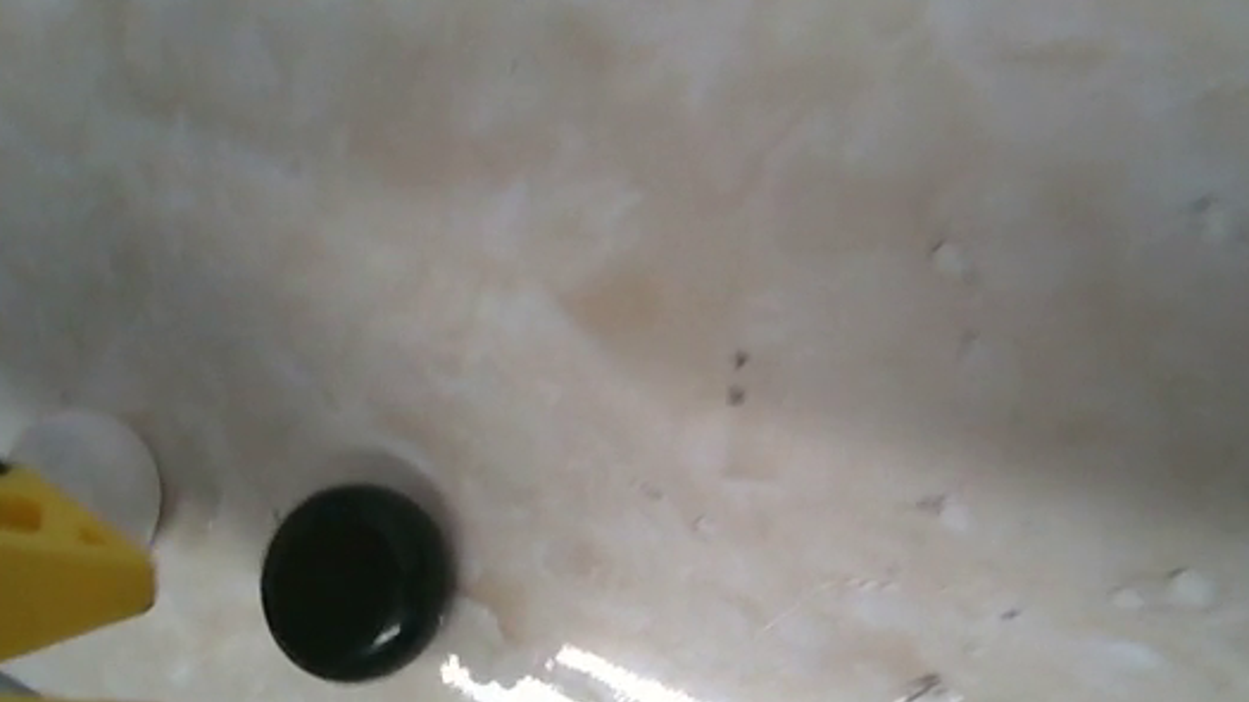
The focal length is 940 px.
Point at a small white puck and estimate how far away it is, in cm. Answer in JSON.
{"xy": [91, 472], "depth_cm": 25.6}
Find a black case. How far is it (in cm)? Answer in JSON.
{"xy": [358, 581], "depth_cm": 22.6}
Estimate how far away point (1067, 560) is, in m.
0.192
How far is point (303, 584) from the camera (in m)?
0.230
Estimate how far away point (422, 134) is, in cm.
24.5
